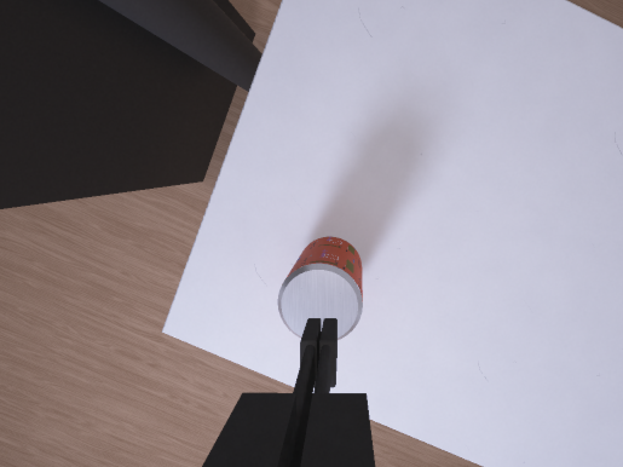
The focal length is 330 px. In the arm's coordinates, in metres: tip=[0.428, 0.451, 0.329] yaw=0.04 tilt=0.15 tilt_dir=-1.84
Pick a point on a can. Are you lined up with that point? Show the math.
Can: pixel (323, 287)
Going straight down, the gripper lands at: (344, 233)
Offset right in the picture ≈ -0.013 m
Offset up in the picture ≈ -0.023 m
Picture right, in the arm's axes = (cos(yaw), sin(yaw)) = (cos(0.04), sin(0.04)) = (0.999, 0.040)
Picture up, in the arm's axes = (-sin(yaw), cos(yaw)) = (-0.040, 0.999)
Move = offset right × picture right + offset up × picture up = -0.013 × (0.999, 0.040) + (-0.023) × (-0.040, 0.999) = (-0.012, -0.023) m
Target = tip + move = (0.428, 0.451) + (-0.012, -0.023) = (0.416, 0.428) m
Length of the move = √((-0.012)² + (-0.023)²) = 0.026 m
Lined up (within 0.02 m)? 0.026 ≥ 0.02, so no
